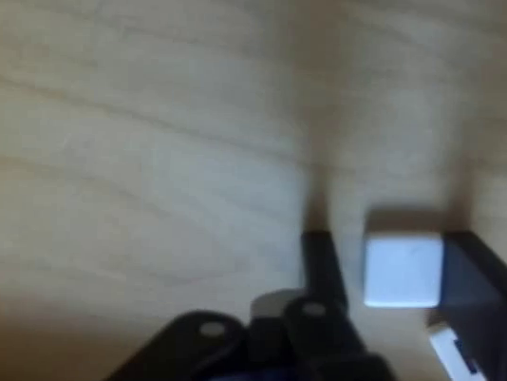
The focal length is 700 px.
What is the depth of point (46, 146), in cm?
16.4
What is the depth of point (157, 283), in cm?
17.4
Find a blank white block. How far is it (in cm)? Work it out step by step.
Pixel: (403, 272)
Edge pixels: (365, 268), (442, 271)
Apparent size = sqrt((442 - 365)^2 + (271 - 268)^2) = 77 px
Actual size: about 1.8 cm
Distance from the camera = focal length * actual size / apparent size = 700 * 1.8 / 77 = 16.4 cm
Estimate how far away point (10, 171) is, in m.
0.166
